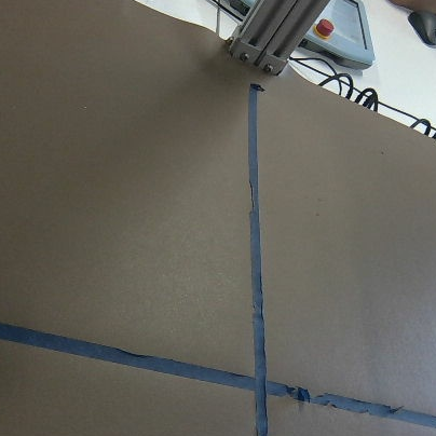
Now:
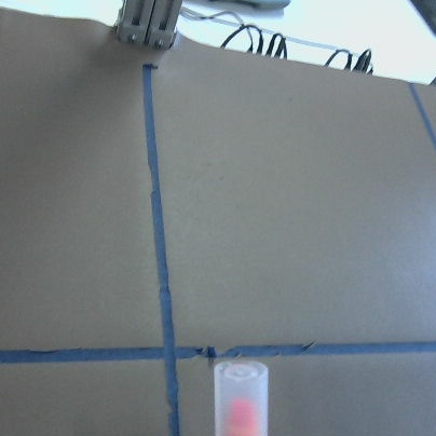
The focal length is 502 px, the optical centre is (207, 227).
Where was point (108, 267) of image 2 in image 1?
[205, 277]
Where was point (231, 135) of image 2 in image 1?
[328, 173]
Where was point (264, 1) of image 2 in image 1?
[350, 58]
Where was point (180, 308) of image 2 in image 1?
[273, 338]
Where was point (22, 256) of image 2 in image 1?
[121, 245]
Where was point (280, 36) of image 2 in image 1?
[371, 91]
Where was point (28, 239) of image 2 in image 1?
[129, 229]
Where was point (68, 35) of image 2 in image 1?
[184, 38]
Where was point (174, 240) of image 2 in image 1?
[270, 265]
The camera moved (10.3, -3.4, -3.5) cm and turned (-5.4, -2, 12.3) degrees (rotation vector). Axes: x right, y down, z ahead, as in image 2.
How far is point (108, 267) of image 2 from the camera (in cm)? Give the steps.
In image 1: (205, 277)
Lens distortion: small
Without the rotation = (205, 277) rotated by (5.4, 2, -12.3) degrees = (228, 227)
Shift in x = 228 - 108 = 120 px
Pixels from centre = 228 - 207 = 21 px
Depth = (focal length * move right - pixels from centre * move ahead) / shift = (502 * 10.3 - 21 * (-3.5)) / 120 = (5170.6 - (-73.5)) / 120 = 5244.1 / 120 = 43.7 cm
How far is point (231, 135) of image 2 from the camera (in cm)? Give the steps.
In image 1: (328, 173)
Lens distortion: small
Without the rotation = (328, 173) rotated by (5.4, 2, -12.3) degrees = (329, 97)
Shift in x = 329 - 231 = 98 px
Pixels from centre = 329 - 207 = 122 px
Depth = (focal length * move right - pixels from centre * move ahead) / shift = (502 * 10.3 - 122 * (-3.5)) / 98 = (5170.6 - (-427)) / 98 = 5597.6 / 98 = 57.1 cm
